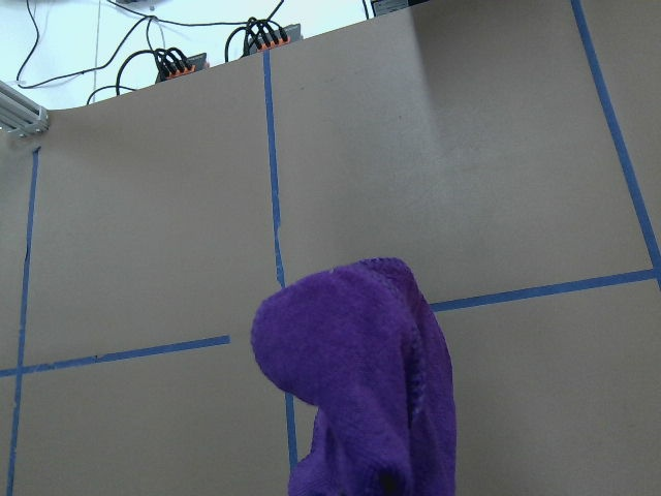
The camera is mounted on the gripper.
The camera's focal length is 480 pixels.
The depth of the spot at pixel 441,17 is 61.4 centimeters.
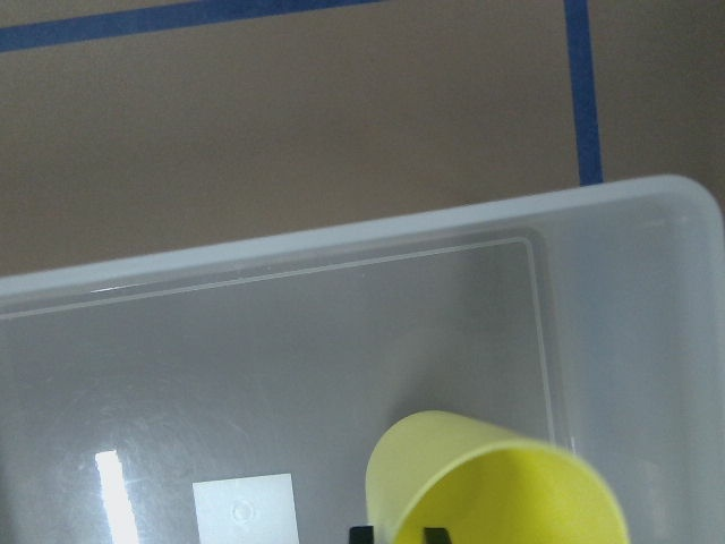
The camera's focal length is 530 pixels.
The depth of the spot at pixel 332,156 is 22.8 centimeters.
